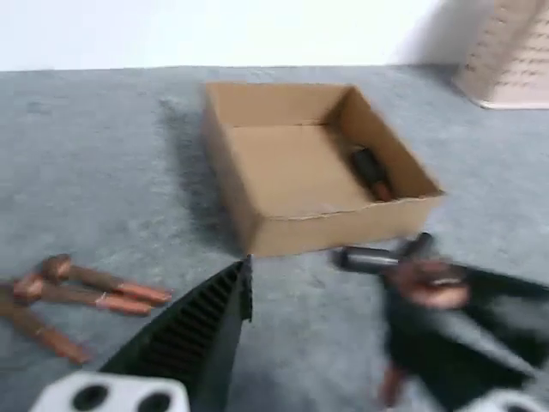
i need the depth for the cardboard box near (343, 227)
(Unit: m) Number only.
0.241
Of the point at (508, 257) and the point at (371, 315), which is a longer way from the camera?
point at (508, 257)
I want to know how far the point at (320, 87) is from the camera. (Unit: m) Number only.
0.321
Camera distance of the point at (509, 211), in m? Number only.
0.292
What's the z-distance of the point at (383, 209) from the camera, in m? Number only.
0.245
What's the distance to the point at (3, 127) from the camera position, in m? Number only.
0.256
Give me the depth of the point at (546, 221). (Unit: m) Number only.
0.293
